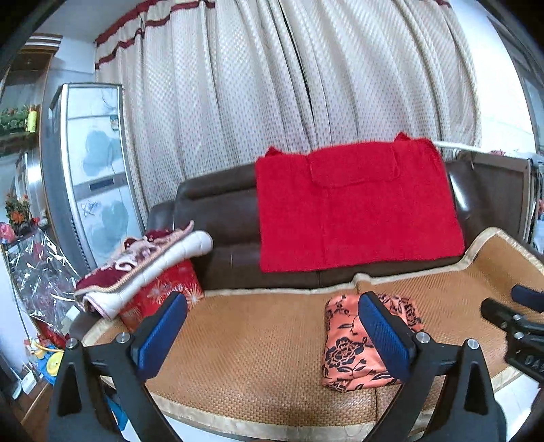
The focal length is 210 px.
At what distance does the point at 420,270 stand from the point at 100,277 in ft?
3.615

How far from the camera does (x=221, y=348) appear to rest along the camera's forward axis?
0.490 metres

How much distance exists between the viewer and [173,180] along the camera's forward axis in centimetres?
118.1

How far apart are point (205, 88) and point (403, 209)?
4.003ft

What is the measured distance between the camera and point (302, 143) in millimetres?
1032

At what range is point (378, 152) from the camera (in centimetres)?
76.8

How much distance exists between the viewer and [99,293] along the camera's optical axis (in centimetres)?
38.5

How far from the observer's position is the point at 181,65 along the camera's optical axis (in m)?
0.891

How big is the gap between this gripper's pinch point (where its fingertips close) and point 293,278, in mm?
692

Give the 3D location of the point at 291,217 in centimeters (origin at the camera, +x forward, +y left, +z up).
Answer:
(84.7, -8.0, 6.3)

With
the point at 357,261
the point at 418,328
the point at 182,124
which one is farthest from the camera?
the point at 182,124

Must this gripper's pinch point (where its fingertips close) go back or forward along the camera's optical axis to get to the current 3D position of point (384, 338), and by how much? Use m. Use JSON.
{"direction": "back", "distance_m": 0.047}

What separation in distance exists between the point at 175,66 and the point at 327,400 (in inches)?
64.30

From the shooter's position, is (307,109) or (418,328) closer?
(418,328)

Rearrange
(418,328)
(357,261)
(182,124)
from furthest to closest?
(182,124)
(357,261)
(418,328)

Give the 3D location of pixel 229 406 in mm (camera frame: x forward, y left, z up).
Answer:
(322, 88, -367)

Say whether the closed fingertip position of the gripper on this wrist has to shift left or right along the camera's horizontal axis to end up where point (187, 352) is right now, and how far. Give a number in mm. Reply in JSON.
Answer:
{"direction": "left", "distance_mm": 232}

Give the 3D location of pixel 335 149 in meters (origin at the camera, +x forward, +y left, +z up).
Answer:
(0.836, -0.281, 0.365)

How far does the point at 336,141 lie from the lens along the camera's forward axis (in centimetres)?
100.4

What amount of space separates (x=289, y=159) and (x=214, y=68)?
29.98 inches

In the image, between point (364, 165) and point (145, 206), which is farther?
point (145, 206)

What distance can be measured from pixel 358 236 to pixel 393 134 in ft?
2.113

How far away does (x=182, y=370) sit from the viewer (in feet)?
1.376

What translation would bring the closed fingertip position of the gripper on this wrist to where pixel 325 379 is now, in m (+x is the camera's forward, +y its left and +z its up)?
(0.187, -0.103, -0.243)

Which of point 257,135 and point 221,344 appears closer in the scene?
point 221,344

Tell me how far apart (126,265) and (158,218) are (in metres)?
0.679

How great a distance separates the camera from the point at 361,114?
89.4cm
